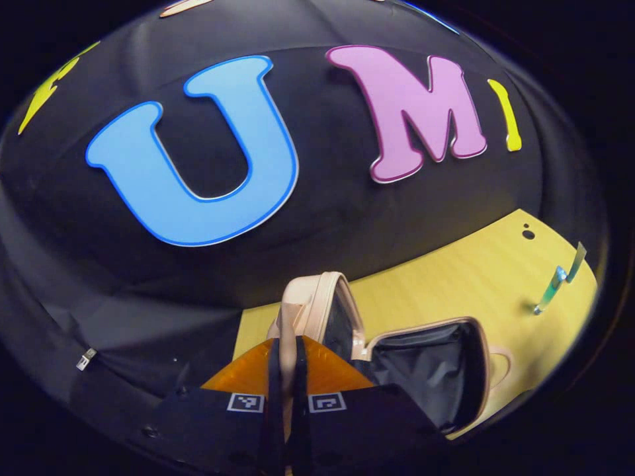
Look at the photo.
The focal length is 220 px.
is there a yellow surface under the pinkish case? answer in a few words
yes, there is
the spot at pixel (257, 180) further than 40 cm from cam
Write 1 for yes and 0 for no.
0
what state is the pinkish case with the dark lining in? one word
open
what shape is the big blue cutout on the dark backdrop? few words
a letter U
